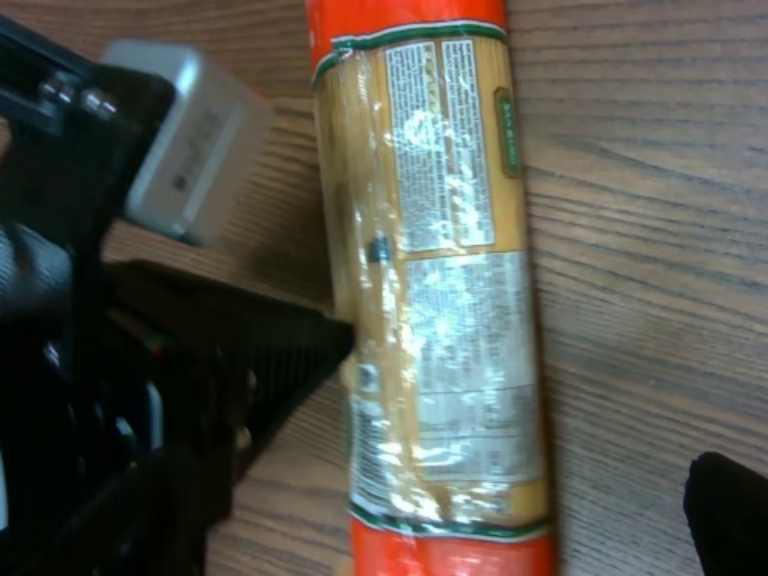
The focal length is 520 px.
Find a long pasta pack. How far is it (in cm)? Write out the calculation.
Location: (421, 176)
Endpoints: (334, 295), (529, 279)
Size in the image = √((529 - 334)² + (295 - 279)²) = 196 px
True size ≈ 7.8 cm
Distance = focal length · true size / size in the image = 520 · 7.8 / 196 = 20.7 cm
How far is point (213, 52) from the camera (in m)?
0.269
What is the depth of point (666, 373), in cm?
18.7
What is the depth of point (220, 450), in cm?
12.2
